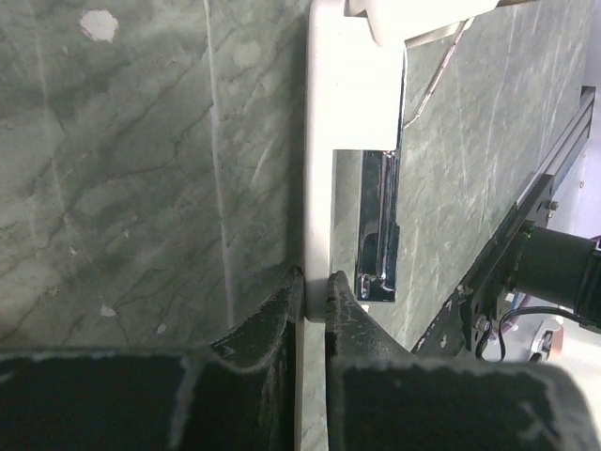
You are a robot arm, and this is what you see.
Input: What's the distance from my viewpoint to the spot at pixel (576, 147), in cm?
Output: Approx. 48.1 cm
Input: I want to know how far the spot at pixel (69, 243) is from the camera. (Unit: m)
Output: Approx. 0.099 m
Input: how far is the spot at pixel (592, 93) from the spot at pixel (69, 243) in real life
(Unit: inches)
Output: Approx. 23.6 in
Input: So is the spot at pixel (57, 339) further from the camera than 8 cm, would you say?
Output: Yep
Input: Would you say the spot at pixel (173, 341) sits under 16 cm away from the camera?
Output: Yep
